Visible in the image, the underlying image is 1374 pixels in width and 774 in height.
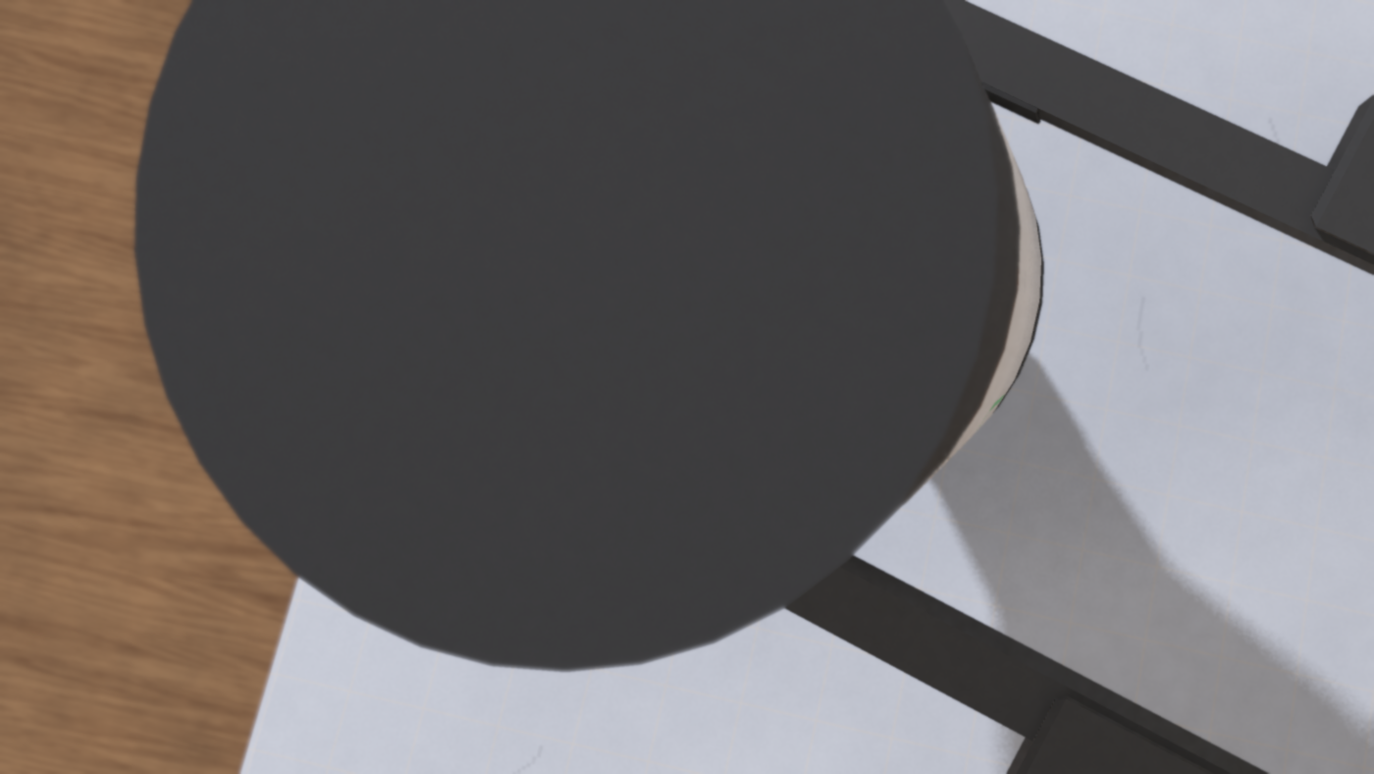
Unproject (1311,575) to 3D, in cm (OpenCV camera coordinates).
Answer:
(12.3, 3.7, 35.5)

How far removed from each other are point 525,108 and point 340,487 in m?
0.03

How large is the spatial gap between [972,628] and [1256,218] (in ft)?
0.20

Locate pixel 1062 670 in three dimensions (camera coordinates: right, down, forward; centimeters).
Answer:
(4.8, 3.6, 23.1)

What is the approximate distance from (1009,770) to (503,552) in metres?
0.13

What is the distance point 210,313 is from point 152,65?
1.23 metres

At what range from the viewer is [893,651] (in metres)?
0.23

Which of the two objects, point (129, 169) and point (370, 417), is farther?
point (129, 169)

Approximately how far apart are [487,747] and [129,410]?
932 millimetres

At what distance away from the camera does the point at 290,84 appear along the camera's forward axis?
124mm

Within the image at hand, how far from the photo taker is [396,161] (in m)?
0.12

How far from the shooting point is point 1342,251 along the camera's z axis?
0.21 metres

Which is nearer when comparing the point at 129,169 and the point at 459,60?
the point at 459,60

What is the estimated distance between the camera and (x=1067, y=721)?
220mm

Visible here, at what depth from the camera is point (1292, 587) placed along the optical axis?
0.35 meters

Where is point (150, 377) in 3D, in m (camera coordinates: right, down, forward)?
(-0.362, -0.006, 1.220)

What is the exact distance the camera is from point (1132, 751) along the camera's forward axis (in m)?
0.22

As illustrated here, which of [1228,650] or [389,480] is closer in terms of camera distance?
[389,480]

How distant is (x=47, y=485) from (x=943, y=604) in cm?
106.6

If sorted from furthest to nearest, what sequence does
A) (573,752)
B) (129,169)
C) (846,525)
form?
(129,169), (573,752), (846,525)

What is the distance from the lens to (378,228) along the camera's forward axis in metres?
0.12

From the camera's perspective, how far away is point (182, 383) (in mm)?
127

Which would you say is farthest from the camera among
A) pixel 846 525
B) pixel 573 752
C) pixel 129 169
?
pixel 129 169
